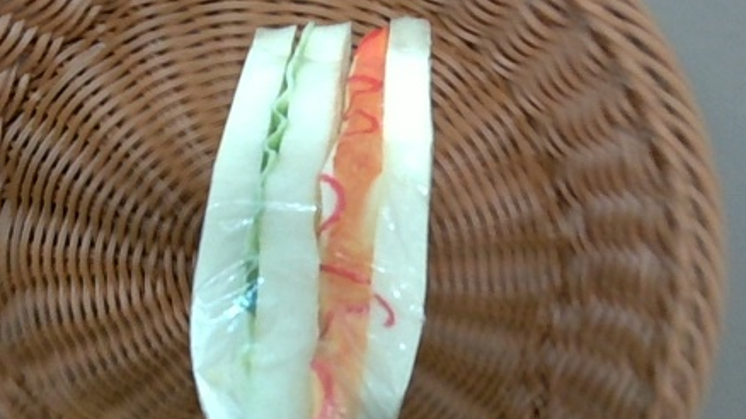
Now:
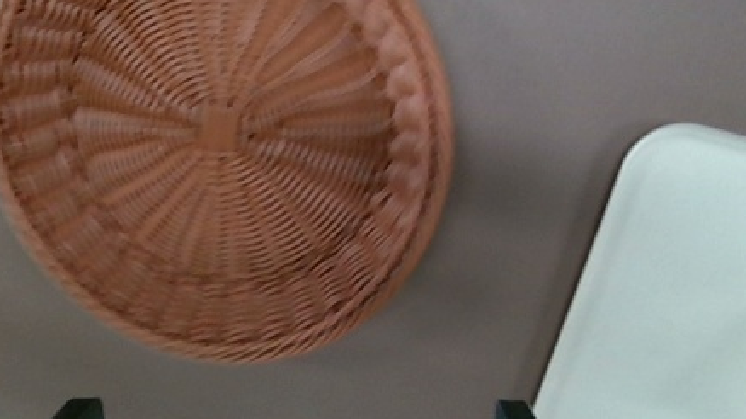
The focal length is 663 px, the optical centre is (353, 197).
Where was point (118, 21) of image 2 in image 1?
[107, 62]
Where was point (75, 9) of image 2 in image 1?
[31, 31]
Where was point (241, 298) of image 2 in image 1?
out of view
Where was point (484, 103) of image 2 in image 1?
hidden
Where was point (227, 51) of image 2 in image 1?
hidden
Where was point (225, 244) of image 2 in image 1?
out of view
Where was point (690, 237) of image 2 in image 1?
out of view
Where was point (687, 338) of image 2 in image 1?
out of view
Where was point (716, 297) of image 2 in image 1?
out of view
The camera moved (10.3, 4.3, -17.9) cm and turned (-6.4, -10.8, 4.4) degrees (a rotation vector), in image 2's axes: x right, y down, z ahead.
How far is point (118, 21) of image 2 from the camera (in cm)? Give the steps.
Same point in image 1: (107, 62)
Lens distortion: small
Corrected for the turn = (107, 62) rotated by (6.4, 10.8, -4.4) degrees = (225, 6)
Disparity in x = 225 − 118 = 107 px
Pixels from centre = 225 − 353 = -128 px
Depth = (focal length × move right − pixels from centre × move ahead) / disparity = (663 × 10.3 − (-128) × (-17.9)) / 107 = (6828.9 − 2291.2) / 107 = 4537.7 / 107 = 42.4 cm
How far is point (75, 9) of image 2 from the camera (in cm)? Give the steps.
Same point in image 1: (31, 31)
Lens distortion: small
Corrected for the turn = (31, 31) rotated by (6.4, 10.8, -4.4) degrees = (153, -15)
Disparity in x = 153 − 75 = 78 px
Pixels from centre = 153 − 353 = -200 px
Depth = (focal length × move right − pixels from centre × move ahead) / disparity = (663 × 10.3 − (-200) × (-17.9)) / 78 = (6828.9 − 3580) / 78 = 3248.9 / 78 = 41.7 cm
